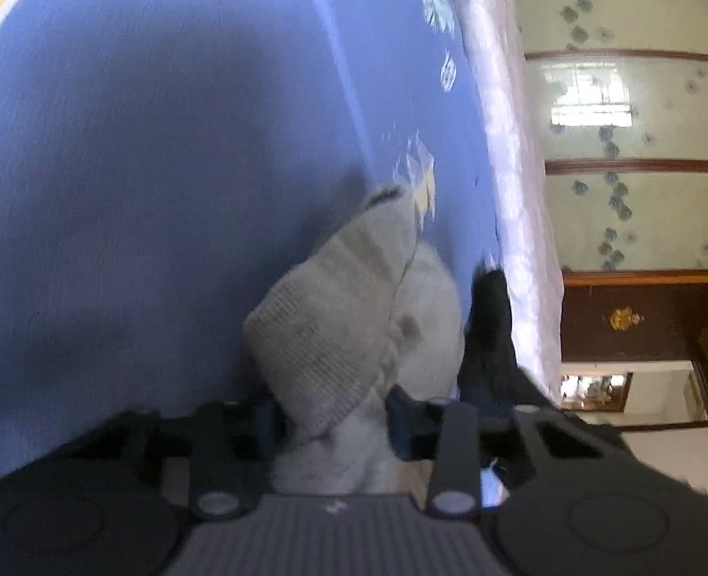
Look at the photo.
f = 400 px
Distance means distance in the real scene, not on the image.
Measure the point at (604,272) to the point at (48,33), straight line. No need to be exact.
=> approximately 266 centimetres
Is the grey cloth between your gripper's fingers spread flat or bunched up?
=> It is bunched up.
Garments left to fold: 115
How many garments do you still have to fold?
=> 115 garments
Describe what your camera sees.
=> A black gripper is at a crumpled grey cloth on a blue surface with a pale edge, with a dark item beside it and patterned pale panels with brown strips in the background.
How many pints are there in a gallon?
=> 8 pints
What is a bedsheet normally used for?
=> It is used to cover a mattress so someone can sleep on it.
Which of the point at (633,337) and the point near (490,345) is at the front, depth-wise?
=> the point near (490,345)
